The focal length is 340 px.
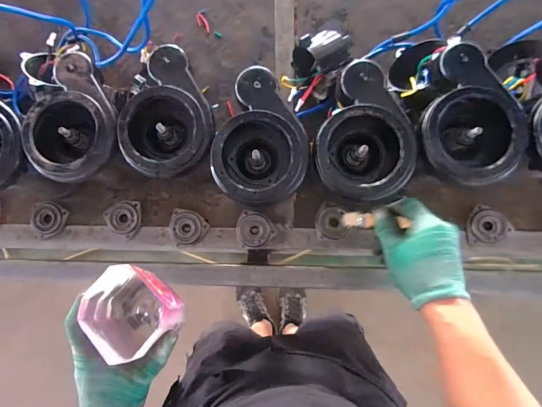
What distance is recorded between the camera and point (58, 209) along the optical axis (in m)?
0.57

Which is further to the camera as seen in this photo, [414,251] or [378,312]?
[378,312]

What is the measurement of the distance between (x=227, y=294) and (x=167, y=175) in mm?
823

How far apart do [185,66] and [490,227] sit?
0.53 m

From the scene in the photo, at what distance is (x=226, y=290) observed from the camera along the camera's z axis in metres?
1.15

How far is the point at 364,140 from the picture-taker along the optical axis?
17.59 inches

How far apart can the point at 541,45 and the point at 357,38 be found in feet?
0.90

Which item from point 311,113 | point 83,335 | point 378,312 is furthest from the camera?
point 378,312

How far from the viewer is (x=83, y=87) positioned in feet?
1.36

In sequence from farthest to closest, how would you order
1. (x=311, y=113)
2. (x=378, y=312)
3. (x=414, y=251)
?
(x=378, y=312), (x=311, y=113), (x=414, y=251)

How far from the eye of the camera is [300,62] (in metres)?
0.60

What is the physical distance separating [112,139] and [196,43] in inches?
11.71

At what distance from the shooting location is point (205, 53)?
2.005 ft

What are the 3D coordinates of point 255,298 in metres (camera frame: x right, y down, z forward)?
(-0.063, 0.364, 1.281)

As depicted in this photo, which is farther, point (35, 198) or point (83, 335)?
point (35, 198)

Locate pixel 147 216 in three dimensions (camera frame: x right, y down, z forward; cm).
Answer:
(-23.8, 2.6, 62.9)

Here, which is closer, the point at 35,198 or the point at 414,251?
the point at 414,251

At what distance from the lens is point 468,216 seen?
580 mm

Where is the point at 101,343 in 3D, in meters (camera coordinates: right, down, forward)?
(-0.171, 0.141, 0.326)

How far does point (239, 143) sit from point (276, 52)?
26.8 cm

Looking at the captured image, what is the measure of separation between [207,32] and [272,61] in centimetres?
13.4

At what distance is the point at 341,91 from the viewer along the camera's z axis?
431 millimetres

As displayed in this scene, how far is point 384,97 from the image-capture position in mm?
418
